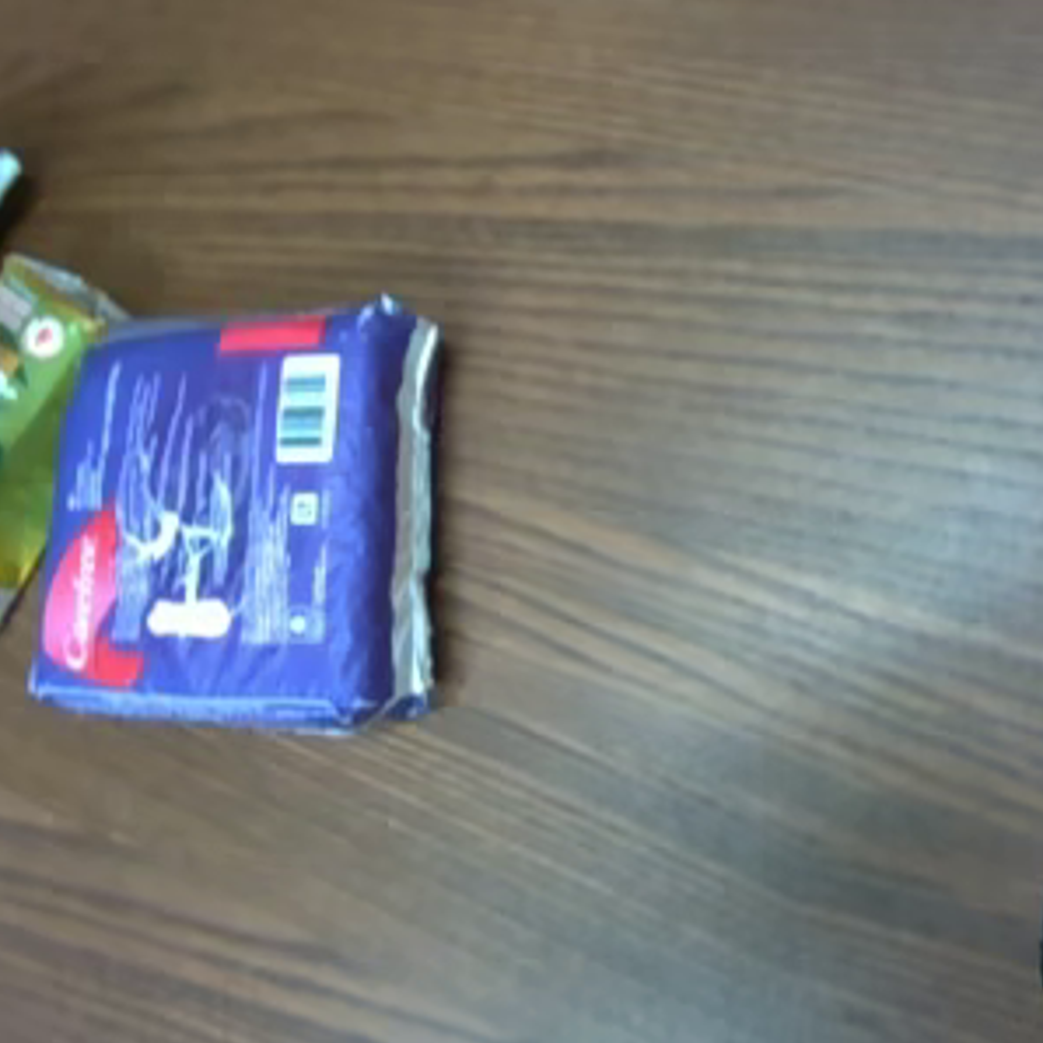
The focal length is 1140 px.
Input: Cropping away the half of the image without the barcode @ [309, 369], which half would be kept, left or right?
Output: left
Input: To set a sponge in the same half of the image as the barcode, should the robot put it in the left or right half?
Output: left
